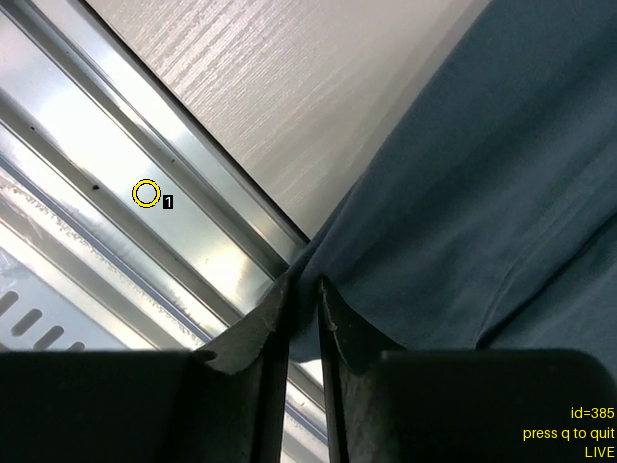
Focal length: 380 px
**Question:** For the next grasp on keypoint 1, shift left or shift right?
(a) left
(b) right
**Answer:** a

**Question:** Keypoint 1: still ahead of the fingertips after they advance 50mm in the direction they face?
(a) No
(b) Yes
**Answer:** a

